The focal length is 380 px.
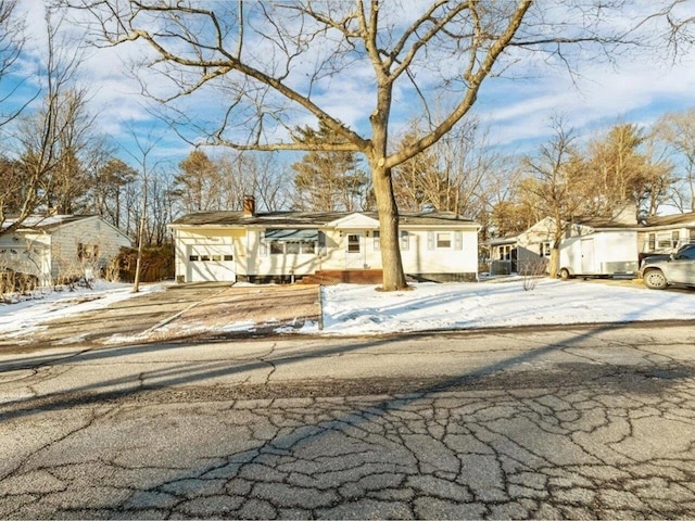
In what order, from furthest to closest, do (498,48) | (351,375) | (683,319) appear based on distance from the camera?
(498,48) → (683,319) → (351,375)

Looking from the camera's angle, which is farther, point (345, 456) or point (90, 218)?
point (90, 218)

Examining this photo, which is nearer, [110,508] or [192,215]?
[110,508]

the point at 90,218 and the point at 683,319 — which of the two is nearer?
the point at 683,319

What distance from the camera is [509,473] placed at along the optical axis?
90.3 inches

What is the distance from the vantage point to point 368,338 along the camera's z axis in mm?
6691

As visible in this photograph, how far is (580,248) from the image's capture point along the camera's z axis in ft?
72.6

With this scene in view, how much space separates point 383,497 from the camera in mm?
2080

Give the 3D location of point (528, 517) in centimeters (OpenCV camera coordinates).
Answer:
(91, 130, 191)

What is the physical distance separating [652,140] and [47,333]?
45441 mm

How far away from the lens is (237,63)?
11773 mm

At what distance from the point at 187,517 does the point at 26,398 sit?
124 inches

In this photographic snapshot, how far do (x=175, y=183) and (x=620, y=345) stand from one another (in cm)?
3792

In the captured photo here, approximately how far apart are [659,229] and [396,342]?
2504cm

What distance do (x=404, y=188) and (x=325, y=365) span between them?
1186 inches

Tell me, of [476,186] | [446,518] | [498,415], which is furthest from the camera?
[476,186]

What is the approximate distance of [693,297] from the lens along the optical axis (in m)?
10.6

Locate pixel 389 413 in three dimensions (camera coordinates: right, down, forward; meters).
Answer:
(0.36, 1.31, 3.26)

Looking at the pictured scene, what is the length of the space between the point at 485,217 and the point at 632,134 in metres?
14.3

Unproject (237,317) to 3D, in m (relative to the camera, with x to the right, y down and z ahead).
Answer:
(-2.62, 1.36, 9.02)

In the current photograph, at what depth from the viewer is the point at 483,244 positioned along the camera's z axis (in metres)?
35.9

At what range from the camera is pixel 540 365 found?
4.61 meters

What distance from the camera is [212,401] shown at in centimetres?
367
